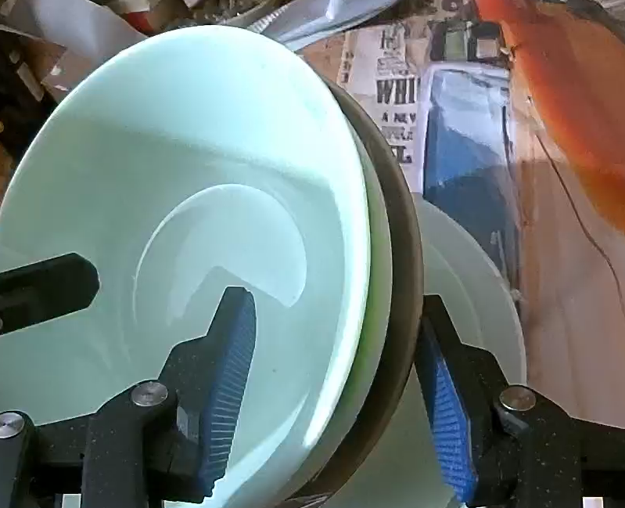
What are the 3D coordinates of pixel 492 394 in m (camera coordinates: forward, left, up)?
(0.082, -0.032, -0.027)

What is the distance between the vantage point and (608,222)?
8.21 inches

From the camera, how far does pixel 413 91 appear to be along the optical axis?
12.90 inches

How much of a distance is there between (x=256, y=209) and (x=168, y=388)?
0.09 metres

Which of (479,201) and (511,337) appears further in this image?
(479,201)

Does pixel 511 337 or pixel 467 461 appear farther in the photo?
pixel 511 337

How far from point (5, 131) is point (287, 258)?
395 millimetres

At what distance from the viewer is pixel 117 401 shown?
78mm

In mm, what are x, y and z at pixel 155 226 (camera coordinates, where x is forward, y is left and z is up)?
(180, 61, 10)

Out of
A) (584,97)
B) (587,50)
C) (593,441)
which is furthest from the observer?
(587,50)

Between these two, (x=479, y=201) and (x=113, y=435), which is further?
(x=479, y=201)

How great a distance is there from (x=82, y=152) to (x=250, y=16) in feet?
0.97

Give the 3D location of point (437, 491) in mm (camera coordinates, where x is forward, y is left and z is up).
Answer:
(145, -41, -81)

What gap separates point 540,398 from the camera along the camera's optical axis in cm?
7.9

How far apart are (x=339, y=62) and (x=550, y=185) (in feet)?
0.68

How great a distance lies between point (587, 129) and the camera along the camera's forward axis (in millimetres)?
257

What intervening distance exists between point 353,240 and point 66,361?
0.13 m

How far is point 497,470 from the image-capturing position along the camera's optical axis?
0.07m

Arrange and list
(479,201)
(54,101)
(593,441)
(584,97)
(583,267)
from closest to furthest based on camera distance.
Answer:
(593,441) → (583,267) → (479,201) → (584,97) → (54,101)

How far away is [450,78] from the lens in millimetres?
323

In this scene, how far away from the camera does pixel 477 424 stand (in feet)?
0.25

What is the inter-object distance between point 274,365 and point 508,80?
0.27m

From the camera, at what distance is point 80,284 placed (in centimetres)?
14.5
